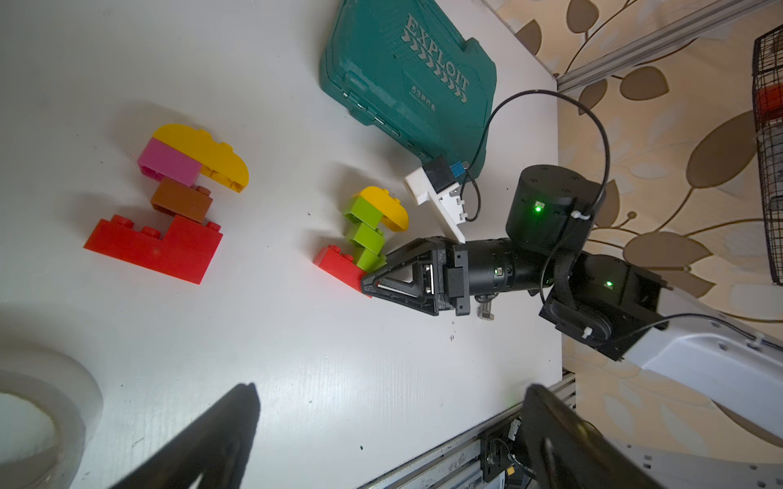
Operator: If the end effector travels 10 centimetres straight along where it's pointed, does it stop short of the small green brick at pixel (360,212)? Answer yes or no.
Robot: yes
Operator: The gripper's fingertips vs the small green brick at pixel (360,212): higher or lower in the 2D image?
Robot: lower
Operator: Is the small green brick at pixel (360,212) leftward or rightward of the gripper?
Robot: left
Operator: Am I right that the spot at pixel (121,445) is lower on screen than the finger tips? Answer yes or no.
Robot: yes
